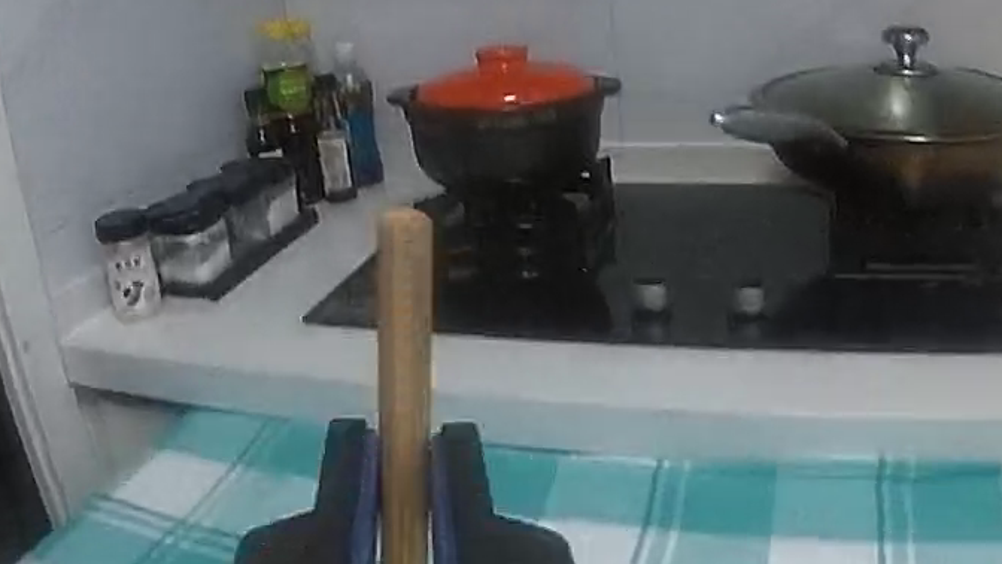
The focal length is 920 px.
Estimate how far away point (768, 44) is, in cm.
108.4
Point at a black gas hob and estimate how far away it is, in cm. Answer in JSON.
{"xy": [691, 264], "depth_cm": 88.7}
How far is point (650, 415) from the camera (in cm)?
66.3
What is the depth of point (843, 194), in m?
0.783
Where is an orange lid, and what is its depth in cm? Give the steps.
Position in the image: (507, 82)
Opposite edges: (433, 77), (595, 77)
Span in pixels = 595 - 433 = 162 px
Physical span ≈ 17.2 cm
Distance = focal length × physical span / span in pixels = 920 × 17.2 / 162 = 97.7 cm
